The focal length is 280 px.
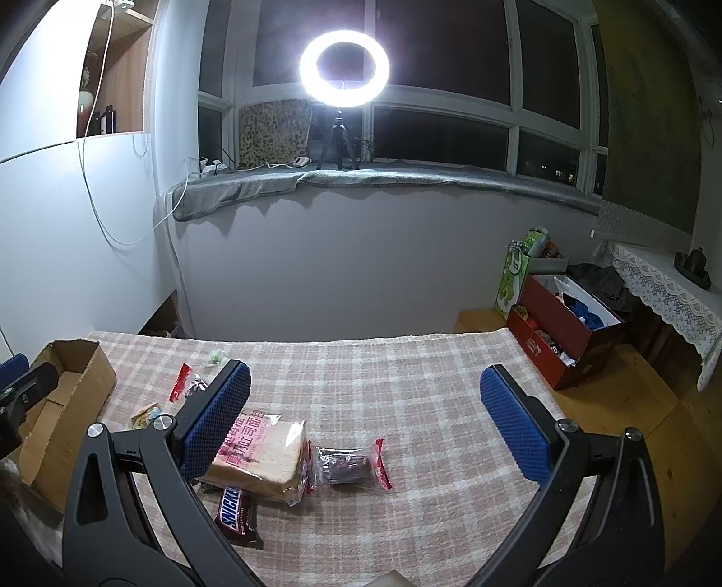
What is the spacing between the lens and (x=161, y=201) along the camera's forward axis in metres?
0.644

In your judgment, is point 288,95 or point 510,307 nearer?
point 510,307

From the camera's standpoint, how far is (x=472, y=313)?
920mm

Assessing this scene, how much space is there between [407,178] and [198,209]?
23.35 inches

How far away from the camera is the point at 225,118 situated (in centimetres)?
111.2

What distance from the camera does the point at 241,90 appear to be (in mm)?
1076

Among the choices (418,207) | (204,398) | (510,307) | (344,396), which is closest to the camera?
(204,398)

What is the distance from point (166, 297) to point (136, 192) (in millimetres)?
346

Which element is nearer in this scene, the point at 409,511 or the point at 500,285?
the point at 409,511

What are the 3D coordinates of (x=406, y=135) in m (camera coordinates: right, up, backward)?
(0.231, 0.794, -1.302)

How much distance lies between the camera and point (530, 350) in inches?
26.47

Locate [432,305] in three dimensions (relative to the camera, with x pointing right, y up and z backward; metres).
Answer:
(0.228, -0.062, -0.888)

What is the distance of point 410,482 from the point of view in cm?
21.3

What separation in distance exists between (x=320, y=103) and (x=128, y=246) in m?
1.085

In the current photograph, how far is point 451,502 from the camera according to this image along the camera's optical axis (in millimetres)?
186

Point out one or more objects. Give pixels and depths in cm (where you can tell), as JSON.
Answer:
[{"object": "dark wrapped snack", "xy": [347, 467], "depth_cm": 20.2}, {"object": "green carton", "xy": [515, 275], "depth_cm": 79.7}, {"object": "red box", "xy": [568, 334], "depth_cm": 55.4}, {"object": "bread slice", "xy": [266, 456], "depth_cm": 19.3}, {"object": "lace-covered table", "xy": [667, 289]}]

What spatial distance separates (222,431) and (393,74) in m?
1.585

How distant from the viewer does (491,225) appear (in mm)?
778
